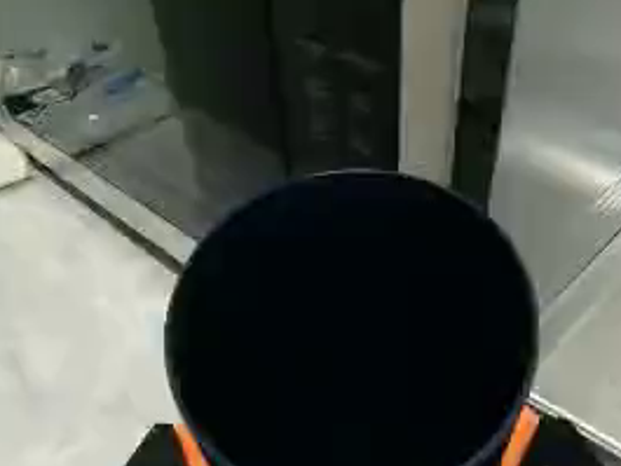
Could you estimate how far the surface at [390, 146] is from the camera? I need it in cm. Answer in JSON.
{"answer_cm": 20.6}

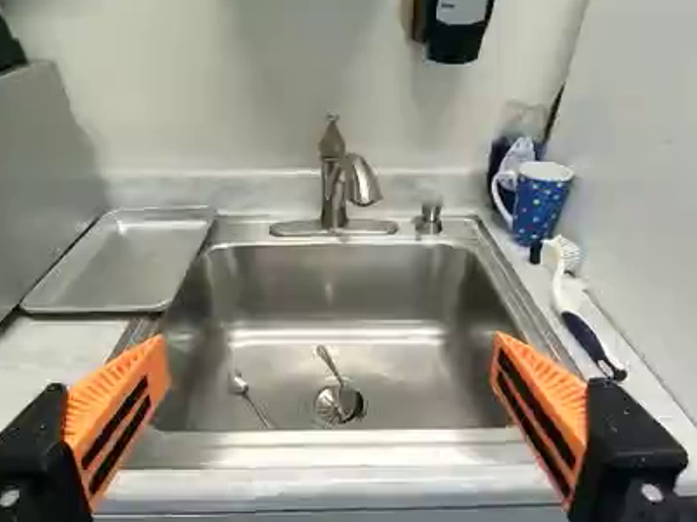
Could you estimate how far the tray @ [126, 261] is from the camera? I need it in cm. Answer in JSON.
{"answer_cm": 69.5}

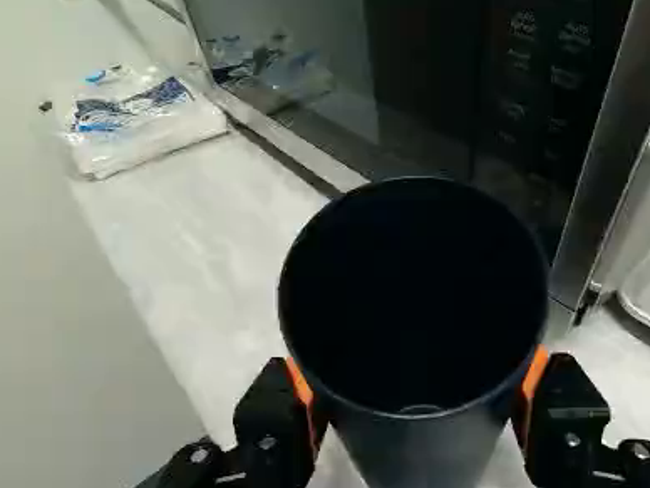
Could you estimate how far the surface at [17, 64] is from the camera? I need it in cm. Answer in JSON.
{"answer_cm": 58.7}

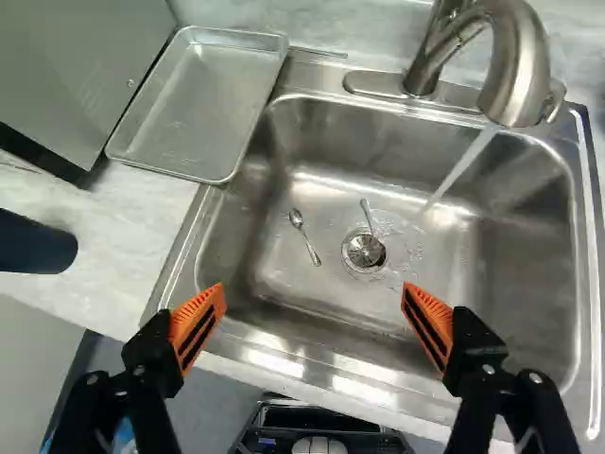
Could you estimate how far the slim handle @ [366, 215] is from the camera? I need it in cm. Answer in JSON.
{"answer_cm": 55.0}

